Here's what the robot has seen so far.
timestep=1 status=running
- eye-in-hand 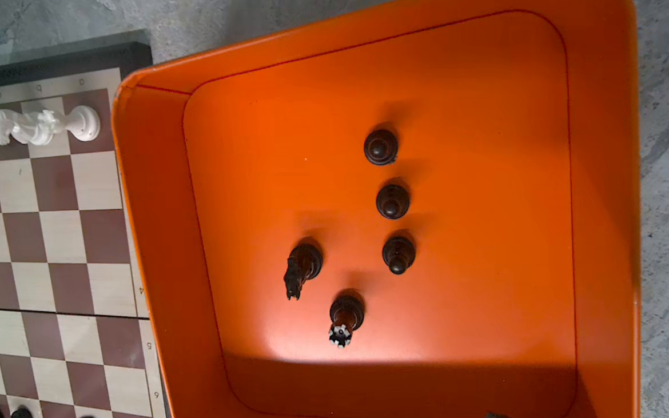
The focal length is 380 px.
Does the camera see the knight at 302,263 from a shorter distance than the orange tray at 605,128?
No

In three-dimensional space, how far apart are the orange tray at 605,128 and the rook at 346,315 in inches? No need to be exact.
5 inches

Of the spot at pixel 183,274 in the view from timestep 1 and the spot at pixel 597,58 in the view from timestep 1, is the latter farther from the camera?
No

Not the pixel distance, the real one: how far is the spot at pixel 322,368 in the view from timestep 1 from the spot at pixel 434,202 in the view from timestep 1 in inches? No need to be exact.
4 inches

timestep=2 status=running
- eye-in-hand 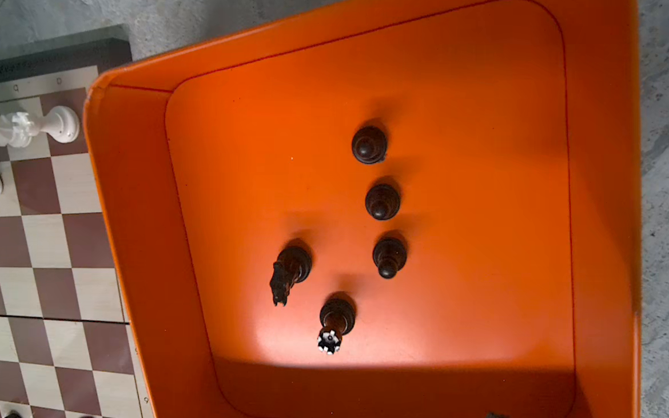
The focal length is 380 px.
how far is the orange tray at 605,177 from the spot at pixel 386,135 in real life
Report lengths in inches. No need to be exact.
3 inches

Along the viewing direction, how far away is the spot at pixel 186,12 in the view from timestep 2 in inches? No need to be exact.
7 inches

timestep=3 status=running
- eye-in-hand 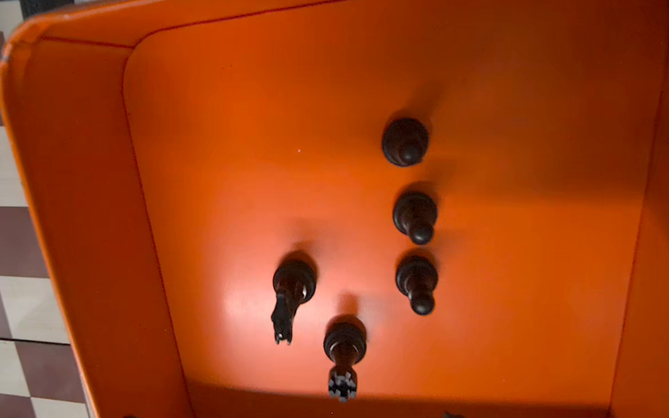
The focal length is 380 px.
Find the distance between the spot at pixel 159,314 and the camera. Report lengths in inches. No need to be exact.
6 inches

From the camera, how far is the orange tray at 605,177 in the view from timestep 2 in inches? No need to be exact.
5 inches

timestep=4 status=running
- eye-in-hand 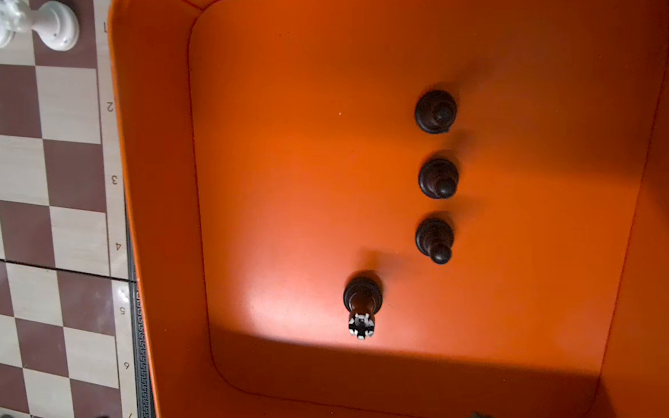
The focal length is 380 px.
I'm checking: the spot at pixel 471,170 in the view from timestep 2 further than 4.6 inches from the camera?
Yes

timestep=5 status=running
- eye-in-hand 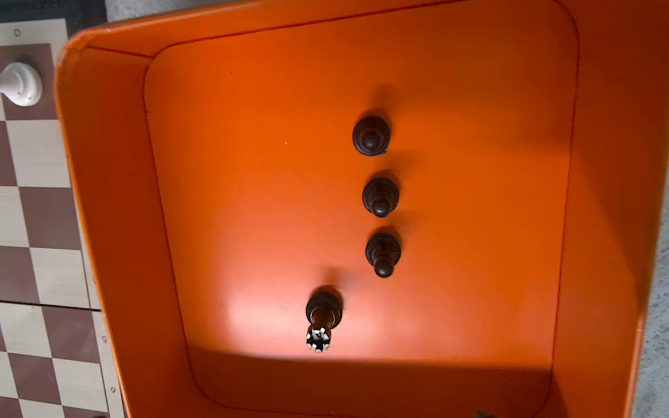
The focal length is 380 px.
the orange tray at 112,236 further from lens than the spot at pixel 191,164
No

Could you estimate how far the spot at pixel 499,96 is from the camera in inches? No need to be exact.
6 inches

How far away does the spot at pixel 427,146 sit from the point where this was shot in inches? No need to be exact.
7 inches

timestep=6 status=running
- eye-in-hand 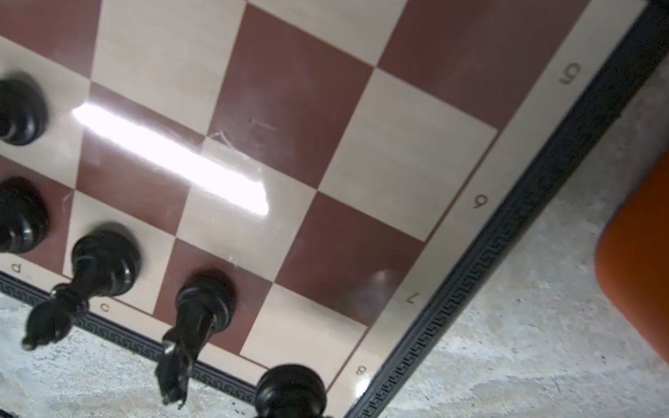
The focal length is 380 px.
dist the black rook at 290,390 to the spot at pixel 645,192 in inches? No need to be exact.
4 inches

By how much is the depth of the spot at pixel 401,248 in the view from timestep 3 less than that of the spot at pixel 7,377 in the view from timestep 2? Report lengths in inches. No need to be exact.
3 inches

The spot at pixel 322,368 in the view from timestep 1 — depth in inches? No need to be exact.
8 inches

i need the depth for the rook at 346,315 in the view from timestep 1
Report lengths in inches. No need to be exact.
8 inches

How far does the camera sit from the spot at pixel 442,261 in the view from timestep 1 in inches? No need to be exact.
8 inches

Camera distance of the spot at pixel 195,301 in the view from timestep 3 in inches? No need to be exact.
7 inches

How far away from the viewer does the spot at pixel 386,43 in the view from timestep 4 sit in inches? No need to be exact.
6 inches

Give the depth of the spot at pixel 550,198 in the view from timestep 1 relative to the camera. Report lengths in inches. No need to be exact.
7 inches

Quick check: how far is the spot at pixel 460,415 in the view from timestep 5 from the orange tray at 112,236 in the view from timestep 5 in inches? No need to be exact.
7 inches

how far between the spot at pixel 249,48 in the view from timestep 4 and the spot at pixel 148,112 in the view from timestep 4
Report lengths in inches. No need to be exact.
2 inches

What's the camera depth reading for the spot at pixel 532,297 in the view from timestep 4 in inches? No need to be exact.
7 inches

